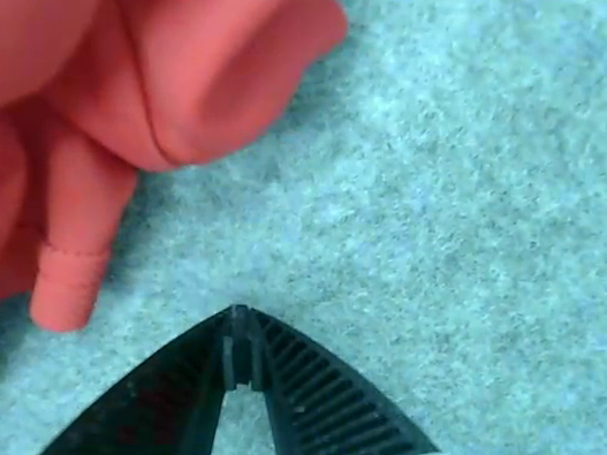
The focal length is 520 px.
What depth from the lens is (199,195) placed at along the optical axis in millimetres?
127

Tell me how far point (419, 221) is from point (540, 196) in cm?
3.3

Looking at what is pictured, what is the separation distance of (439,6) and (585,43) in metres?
0.04

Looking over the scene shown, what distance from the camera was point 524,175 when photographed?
13.8 centimetres

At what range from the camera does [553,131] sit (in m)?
0.14

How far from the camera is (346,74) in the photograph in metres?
0.13

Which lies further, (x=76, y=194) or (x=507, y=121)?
(x=507, y=121)

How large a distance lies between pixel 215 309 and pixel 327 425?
0.165 ft

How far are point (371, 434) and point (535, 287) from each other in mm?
77

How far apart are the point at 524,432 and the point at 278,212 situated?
9.3 cm

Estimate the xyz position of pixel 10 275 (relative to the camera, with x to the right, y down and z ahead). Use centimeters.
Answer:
(-6.0, 1.0, 10.5)

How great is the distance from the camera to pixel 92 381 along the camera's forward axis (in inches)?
5.06

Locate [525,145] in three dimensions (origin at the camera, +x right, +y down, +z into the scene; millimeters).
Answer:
(57, -21, 136)

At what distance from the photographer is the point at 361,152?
0.431 feet

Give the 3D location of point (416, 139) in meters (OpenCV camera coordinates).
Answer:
(0.028, -0.022, 0.133)

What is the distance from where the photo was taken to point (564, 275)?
14.3 cm

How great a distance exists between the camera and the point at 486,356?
0.14 metres

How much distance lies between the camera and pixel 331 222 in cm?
13.3

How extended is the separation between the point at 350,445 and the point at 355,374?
19 mm

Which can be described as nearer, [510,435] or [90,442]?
[90,442]
